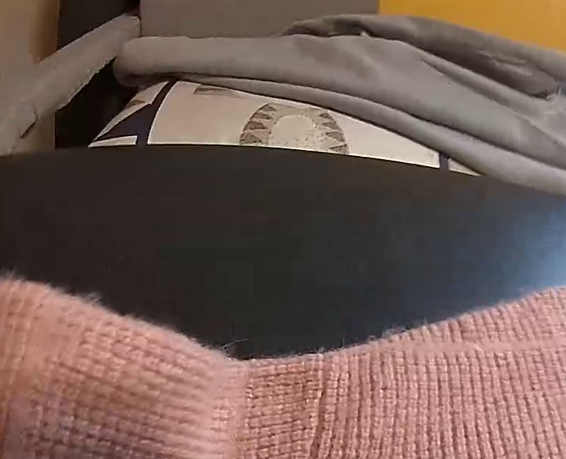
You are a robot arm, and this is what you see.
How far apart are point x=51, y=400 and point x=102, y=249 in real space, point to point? around 119 mm
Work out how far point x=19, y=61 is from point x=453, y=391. around 1233 mm
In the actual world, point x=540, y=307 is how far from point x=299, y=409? around 110 mm
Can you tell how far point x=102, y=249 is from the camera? around 200 mm
